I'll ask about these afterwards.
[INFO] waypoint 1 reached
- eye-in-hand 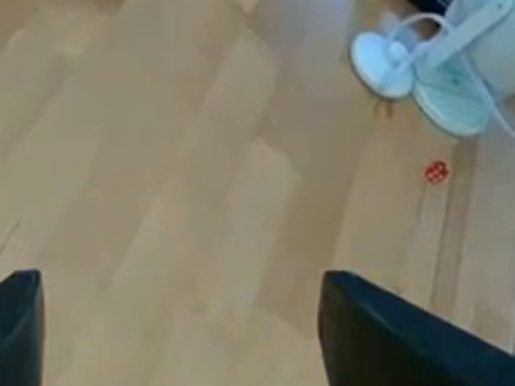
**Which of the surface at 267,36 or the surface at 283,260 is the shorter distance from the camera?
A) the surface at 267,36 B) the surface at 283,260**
B

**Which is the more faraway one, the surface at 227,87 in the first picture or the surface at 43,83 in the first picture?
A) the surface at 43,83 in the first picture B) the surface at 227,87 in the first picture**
B

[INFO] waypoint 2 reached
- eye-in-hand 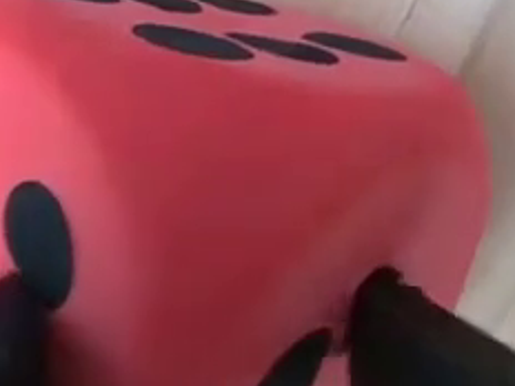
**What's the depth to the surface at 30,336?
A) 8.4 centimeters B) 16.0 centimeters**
A

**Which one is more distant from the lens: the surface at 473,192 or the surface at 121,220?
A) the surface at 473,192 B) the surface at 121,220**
A

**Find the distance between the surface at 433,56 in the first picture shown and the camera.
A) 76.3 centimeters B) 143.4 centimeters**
A

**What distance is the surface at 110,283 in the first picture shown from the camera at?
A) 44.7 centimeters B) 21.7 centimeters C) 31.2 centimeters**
A

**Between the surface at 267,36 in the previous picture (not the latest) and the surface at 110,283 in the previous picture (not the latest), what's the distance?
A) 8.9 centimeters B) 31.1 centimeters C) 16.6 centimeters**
B

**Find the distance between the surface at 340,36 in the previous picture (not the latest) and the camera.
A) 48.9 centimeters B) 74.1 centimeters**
B

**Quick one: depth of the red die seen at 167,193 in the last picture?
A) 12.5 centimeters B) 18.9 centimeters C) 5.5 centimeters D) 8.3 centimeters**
D

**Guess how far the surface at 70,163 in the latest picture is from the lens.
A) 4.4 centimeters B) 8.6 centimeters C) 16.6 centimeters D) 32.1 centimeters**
B

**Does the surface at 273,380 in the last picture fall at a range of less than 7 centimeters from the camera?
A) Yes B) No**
B

